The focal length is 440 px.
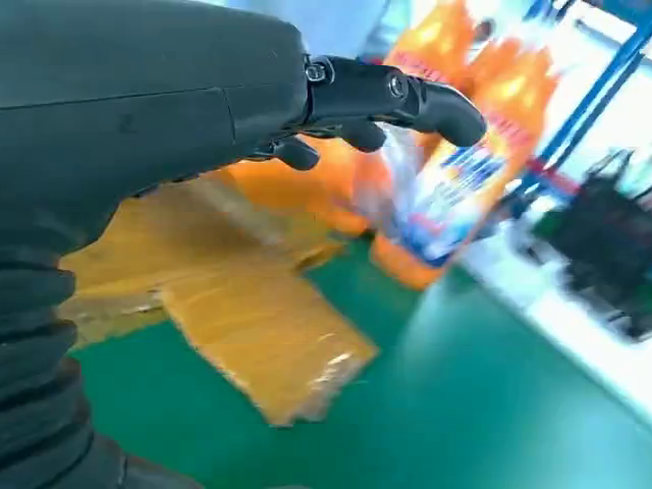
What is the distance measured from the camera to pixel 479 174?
1.396ft

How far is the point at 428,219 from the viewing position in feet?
1.478

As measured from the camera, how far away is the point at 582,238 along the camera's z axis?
1.678m

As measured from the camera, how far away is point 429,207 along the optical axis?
44.6cm

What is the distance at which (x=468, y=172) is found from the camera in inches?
16.82
